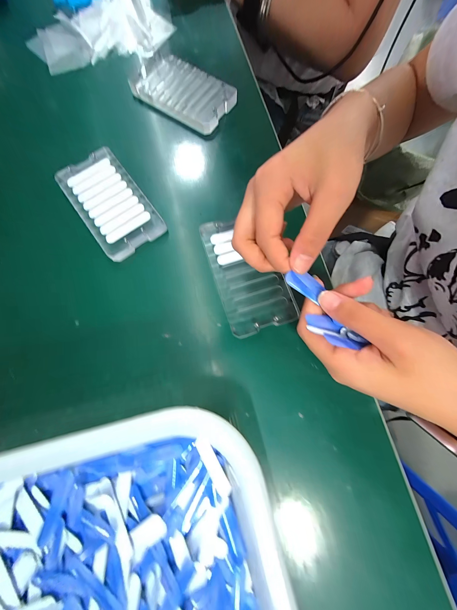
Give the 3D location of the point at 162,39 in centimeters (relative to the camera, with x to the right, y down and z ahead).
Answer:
(-9.2, -36.8, 28.4)

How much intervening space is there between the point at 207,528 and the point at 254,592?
0.05 metres

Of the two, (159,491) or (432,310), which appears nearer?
(159,491)

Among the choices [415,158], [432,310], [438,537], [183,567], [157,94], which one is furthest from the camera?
[438,537]

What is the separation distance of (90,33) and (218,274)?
0.40m

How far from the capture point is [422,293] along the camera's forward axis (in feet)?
0.74

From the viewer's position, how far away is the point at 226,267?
0.21 meters

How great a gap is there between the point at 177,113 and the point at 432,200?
11.38 inches

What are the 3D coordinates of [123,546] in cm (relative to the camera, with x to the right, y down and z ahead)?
(-7.3, 16.8, 14.3)

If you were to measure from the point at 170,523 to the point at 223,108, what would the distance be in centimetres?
41.5

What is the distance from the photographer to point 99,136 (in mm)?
267

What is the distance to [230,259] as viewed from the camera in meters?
0.21

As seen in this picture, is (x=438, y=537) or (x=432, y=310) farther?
(x=438, y=537)

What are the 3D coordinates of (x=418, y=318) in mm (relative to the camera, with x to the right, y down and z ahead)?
(211, 15, 228)

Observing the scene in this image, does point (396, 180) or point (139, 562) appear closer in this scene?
point (139, 562)

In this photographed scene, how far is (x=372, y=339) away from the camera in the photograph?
0.13 metres

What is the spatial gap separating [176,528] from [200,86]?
1.454ft

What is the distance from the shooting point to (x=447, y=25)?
7.07 inches

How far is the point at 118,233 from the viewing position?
214 mm

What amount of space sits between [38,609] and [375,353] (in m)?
0.29

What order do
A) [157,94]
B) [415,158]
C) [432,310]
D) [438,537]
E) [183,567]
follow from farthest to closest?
1. [438,537]
2. [415,158]
3. [157,94]
4. [432,310]
5. [183,567]

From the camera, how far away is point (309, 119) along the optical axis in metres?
0.49

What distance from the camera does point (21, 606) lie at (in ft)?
0.48
